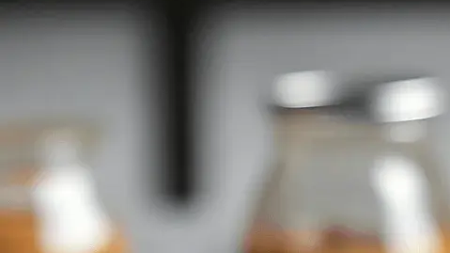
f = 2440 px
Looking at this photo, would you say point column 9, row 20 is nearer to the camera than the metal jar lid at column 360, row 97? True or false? false
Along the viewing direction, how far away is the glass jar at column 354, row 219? 857 mm
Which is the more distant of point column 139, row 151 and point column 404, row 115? point column 139, row 151
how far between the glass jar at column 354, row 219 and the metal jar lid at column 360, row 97 45 mm
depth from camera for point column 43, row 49 1145 mm
